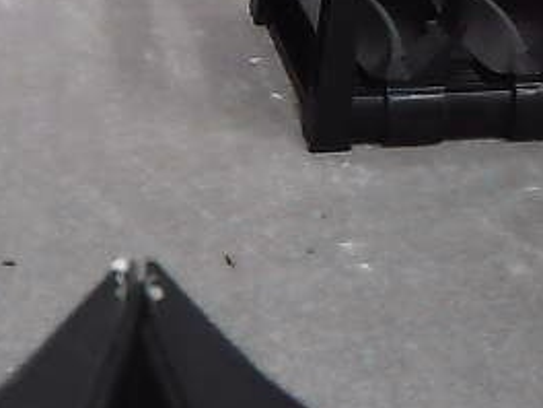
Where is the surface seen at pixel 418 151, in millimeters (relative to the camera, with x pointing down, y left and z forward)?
(-21, -57, 376)

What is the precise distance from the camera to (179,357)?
102 mm

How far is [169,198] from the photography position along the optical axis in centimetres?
33.5

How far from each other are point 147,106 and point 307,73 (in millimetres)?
67

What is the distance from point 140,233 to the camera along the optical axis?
1.043ft

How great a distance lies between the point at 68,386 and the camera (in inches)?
3.70

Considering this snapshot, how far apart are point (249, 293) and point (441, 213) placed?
83mm

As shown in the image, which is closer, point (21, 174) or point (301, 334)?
point (301, 334)

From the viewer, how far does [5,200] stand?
322 mm

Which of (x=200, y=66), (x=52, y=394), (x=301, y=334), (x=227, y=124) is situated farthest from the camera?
(x=200, y=66)

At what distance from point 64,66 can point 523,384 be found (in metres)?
0.223

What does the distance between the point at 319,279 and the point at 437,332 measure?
39 mm

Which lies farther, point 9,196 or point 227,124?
point 227,124

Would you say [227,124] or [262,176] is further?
[227,124]

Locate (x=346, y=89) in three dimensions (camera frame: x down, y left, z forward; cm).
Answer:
(-4.3, -2.8, 35.7)

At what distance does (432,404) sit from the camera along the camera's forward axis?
0.278 metres

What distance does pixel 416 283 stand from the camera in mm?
316

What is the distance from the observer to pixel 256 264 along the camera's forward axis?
314 millimetres

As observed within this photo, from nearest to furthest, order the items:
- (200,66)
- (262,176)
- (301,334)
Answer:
(301,334), (262,176), (200,66)

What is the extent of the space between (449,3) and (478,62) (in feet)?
0.133

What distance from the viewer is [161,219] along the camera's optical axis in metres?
0.325

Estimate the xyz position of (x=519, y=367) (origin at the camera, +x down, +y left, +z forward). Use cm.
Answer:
(4.7, -7.1, 29.3)

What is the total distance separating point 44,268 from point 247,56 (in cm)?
16.4
